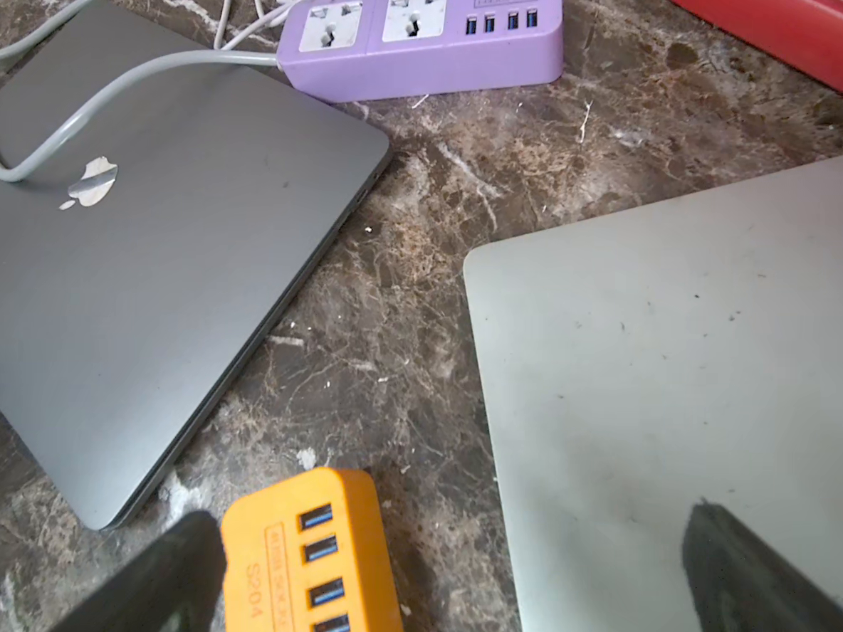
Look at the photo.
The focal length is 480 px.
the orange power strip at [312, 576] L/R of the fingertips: left
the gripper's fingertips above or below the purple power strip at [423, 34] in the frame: below
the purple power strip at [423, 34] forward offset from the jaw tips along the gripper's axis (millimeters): 213
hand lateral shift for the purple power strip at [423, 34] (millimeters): 18 to the left
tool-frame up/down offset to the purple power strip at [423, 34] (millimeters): 75 up
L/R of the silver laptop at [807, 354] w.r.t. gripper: right
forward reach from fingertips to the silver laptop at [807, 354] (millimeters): 78
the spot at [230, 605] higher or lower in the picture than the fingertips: lower
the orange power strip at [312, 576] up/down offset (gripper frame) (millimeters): 72 down
